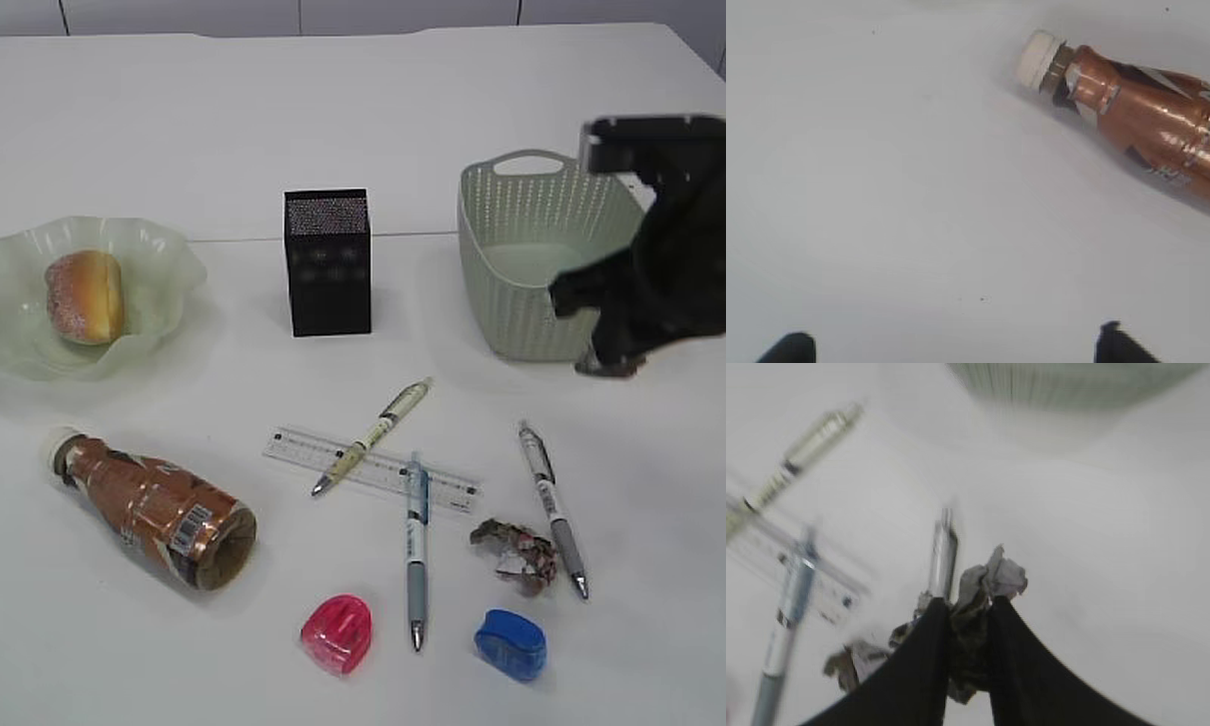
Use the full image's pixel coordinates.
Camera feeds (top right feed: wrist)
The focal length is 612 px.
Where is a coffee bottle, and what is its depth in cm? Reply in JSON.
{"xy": [1179, 136], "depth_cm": 33.2}
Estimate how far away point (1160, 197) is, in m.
0.379
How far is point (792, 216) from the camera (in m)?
0.375
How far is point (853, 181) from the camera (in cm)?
37.8
